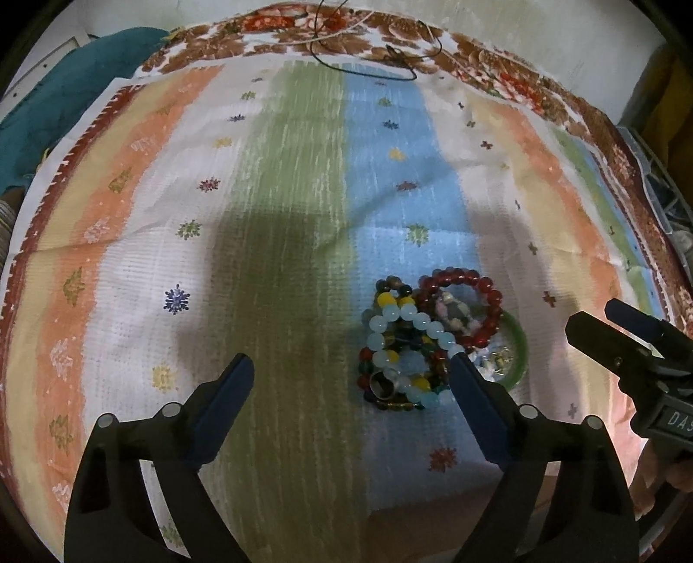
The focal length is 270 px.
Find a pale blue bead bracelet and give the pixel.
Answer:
(416,321)

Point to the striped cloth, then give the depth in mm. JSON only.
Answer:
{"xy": [303, 217], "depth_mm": 208}

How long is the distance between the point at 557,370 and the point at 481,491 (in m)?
0.127

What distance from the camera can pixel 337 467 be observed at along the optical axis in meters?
0.135

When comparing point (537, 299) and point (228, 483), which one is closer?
point (228, 483)

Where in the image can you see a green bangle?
[520,347]

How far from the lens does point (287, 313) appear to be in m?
0.175

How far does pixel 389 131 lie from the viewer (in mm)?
276

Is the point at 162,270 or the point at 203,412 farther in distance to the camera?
the point at 162,270

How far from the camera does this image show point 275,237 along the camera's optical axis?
0.197 metres

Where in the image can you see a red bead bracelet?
(459, 279)

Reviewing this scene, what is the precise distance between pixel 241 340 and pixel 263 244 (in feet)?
0.245

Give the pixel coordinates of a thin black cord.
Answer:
(381, 76)

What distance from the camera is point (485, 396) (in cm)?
7.5

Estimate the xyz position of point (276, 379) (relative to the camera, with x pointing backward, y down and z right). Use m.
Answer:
(-0.154, 0.058, -0.046)

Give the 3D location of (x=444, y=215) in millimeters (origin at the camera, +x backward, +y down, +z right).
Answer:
(-228, -64, 85)

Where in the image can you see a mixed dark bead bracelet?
[368, 373]

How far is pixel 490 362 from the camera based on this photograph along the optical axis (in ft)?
0.588

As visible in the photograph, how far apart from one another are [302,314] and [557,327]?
0.234 meters

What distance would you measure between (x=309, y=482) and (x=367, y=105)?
39.8 cm

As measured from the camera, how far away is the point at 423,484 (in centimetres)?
13.8

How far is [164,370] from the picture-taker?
0.139 m
